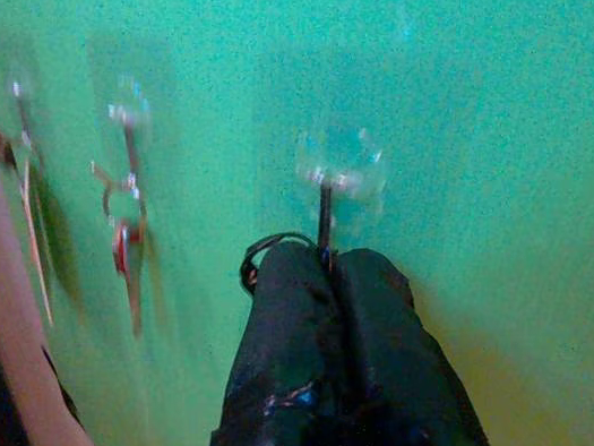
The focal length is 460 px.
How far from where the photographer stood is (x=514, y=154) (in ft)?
0.251

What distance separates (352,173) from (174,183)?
0.221ft

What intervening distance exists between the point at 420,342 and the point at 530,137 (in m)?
0.038

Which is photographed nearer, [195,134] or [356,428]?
[356,428]

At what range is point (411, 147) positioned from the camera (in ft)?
0.290

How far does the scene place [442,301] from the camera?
0.093 meters

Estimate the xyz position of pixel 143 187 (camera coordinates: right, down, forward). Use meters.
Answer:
(-0.053, -0.012, 0.158)

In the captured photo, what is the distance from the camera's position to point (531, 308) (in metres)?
0.083

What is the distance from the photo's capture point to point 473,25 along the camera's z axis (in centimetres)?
7.4

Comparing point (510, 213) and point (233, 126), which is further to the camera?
point (233, 126)

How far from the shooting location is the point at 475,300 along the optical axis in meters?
0.089

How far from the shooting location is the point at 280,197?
0.375 ft

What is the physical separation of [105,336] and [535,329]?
22.3cm

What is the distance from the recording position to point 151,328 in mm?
194

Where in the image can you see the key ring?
(260, 255)

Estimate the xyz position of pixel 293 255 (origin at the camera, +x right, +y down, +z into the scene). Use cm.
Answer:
(-0.1, 0.7, 9.6)

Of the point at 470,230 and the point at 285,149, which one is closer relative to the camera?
the point at 470,230

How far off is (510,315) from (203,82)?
0.090 meters
